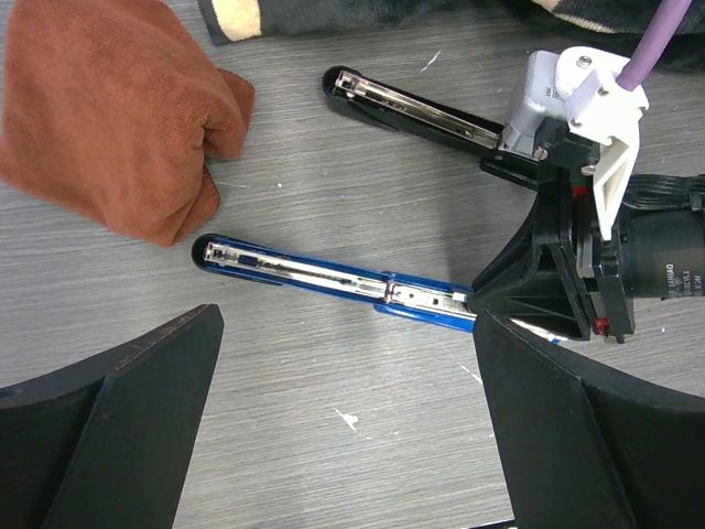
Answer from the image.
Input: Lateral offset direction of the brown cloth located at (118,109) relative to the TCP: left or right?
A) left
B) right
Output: A
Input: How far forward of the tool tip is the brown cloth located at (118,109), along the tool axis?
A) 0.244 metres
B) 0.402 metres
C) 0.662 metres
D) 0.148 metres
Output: D
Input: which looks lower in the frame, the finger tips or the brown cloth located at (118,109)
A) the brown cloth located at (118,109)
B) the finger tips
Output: B
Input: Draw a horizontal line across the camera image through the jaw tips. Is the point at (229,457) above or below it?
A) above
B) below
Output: B
